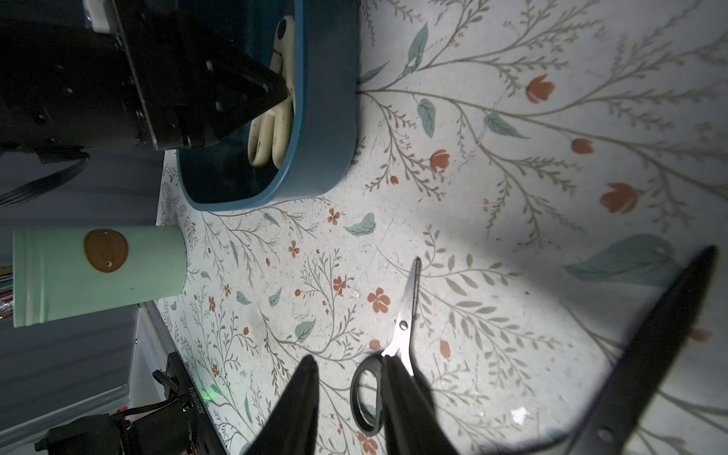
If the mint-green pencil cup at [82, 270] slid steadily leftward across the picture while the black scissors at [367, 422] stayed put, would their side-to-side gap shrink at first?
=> no
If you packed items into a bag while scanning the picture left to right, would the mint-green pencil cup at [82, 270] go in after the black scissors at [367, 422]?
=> no
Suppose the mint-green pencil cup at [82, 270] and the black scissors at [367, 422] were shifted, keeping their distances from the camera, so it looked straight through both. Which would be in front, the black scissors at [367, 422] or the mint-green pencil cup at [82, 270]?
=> the black scissors
